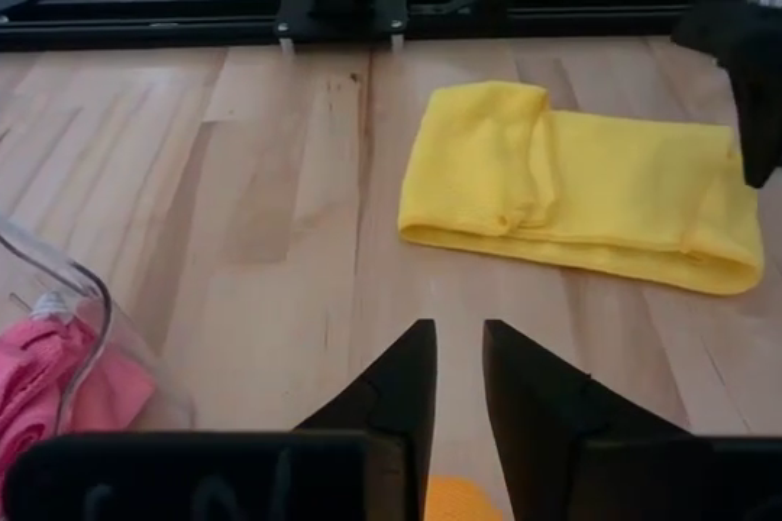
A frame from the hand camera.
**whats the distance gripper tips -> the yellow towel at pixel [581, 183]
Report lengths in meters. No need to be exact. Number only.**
0.25

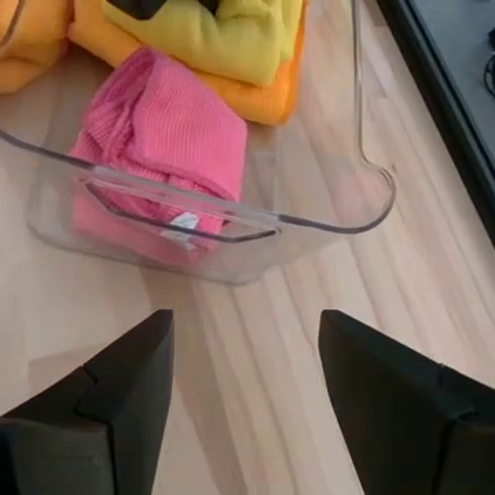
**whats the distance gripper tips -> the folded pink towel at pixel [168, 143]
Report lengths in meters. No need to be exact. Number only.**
0.14

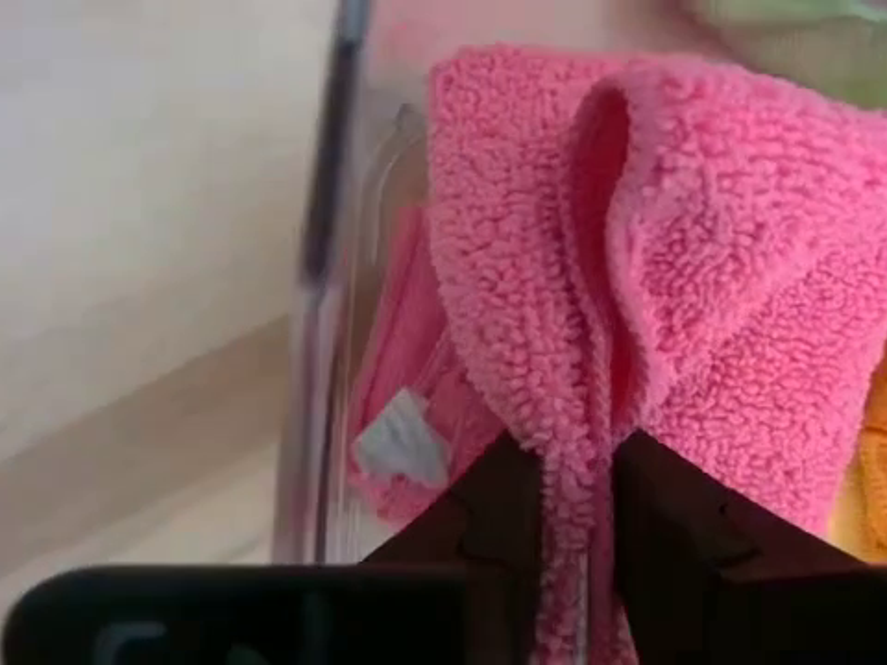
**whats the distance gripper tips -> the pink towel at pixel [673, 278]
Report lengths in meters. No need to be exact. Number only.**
0.03

